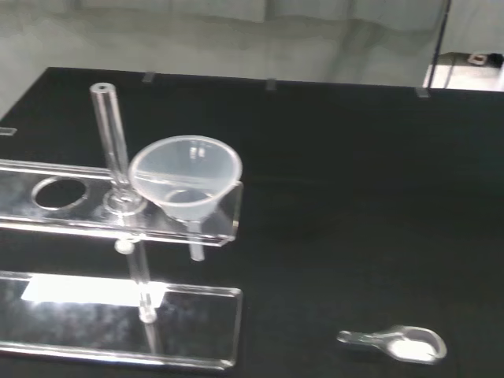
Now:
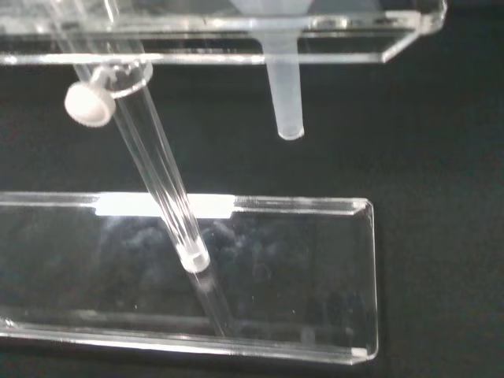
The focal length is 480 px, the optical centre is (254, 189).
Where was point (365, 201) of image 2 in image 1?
[238, 290]
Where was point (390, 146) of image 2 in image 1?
[256, 260]
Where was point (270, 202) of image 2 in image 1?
[190, 288]
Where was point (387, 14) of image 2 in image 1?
[218, 235]
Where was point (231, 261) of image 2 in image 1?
[167, 318]
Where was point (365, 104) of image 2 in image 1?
[247, 235]
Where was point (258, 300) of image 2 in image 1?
[179, 338]
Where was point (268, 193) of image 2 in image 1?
[189, 282]
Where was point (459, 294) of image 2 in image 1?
[276, 336]
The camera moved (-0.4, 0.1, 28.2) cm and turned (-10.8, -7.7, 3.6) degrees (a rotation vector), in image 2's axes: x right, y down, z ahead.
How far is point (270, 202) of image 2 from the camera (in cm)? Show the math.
Same point in image 1: (190, 288)
Lens distortion: small
Without the rotation = (190, 288) rotated by (10.8, 7.7, -3.6) degrees = (259, 197)
Disparity in x = 259 − 270 = -11 px
Pixels from centre = 259 − 254 = 5 px
Depth = (focal length × move right − pixels from centre × move ahead) / disparity = (480 × (-0.4) − 5 × 28.2) / (-11) = (-192 − 141) / (-11) = -333 / (-11) = 30.3 cm
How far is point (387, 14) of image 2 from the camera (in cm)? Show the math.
Same point in image 1: (218, 235)
Lens distortion: small
Without the rotation = (218, 235) rotated by (10.8, 7.7, -3.6) degrees = (283, 144)
Disparity in y = 144 − 14 = 130 px
Pixels from centre = 144 − 189 = -45 px
Depth = (focal length × move down − pixels from centre × move ahead) / disparity = (480 × 0.1 − (-45) × 28.2) / 130 = (48 − (-1269)) / 130 = 1317 / 130 = 10.1 cm
